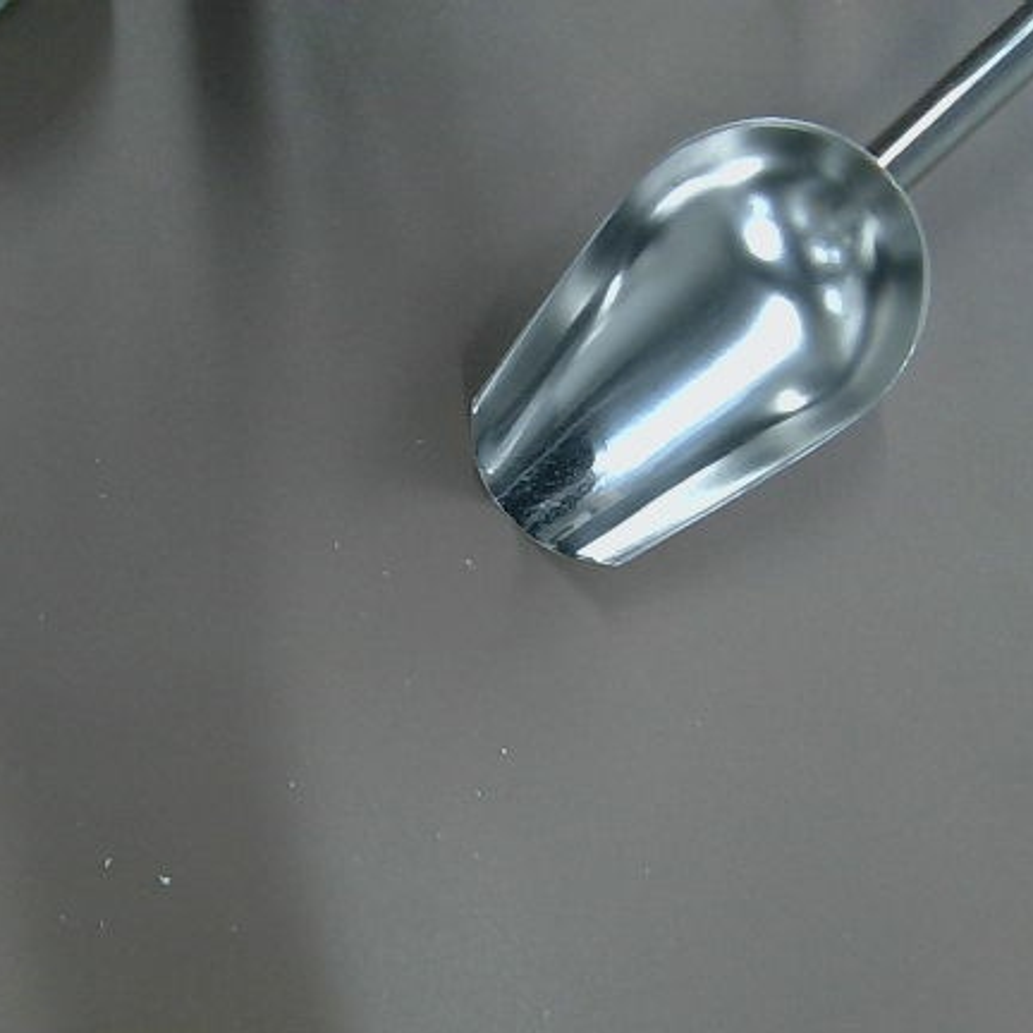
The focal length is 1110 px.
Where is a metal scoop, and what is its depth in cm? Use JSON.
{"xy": [740, 312], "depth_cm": 34.1}
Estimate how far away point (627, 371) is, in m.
0.343
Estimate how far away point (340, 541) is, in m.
0.363
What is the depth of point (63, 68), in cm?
36.4
